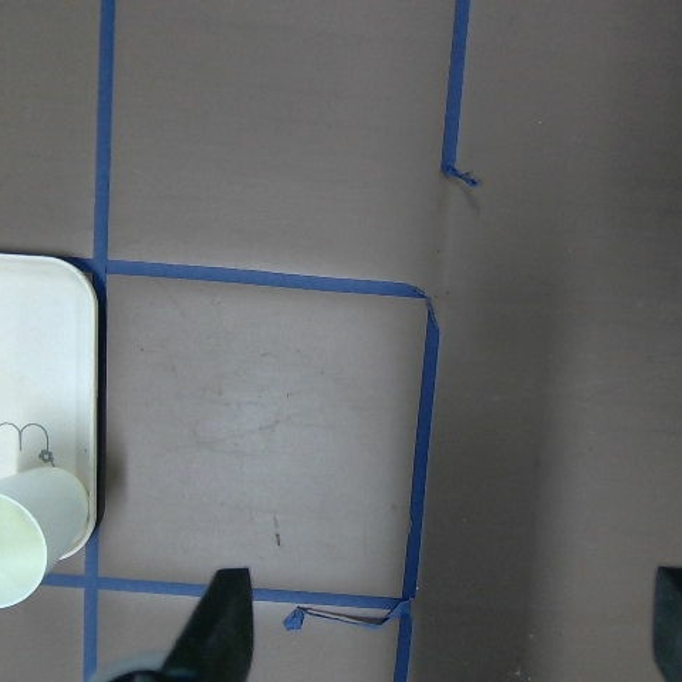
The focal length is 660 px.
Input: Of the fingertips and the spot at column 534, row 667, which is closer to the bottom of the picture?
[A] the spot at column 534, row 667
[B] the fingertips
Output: [A]
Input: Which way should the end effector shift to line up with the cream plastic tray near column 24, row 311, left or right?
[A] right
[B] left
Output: [B]
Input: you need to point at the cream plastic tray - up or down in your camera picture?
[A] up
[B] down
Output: [A]
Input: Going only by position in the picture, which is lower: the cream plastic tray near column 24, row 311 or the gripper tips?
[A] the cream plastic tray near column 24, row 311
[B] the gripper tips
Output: [B]
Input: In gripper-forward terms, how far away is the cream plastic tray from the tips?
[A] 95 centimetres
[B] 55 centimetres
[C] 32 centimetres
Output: [C]
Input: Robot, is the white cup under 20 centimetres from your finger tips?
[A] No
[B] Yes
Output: [A]
